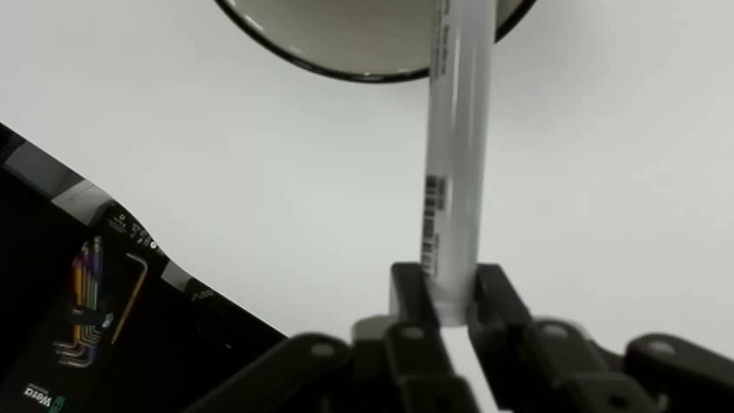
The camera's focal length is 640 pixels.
(1) Work out which of the white marker seen at (x=457, y=114) and point (x=509, y=178) is closer to the camera.
Solution: The white marker seen at (x=457, y=114) is nearer the lens.
(2) 82 cm — is point (x=222, y=147) closer than that to the camera? Reply YES or NO.
Solution: YES
(3) If you stretched a string from the white marker seen at (x=457, y=114) straight to point (x=479, y=91), how long would it be?
Solution: ~0.7 cm
(4) What's the distance from my viewpoint to point (x=442, y=284)?
Solution: It's 15.9 cm away.
(5) quick q: point (x=173, y=101) farther from cam than point (x=399, y=388)? Reply YES or NO.
Solution: YES
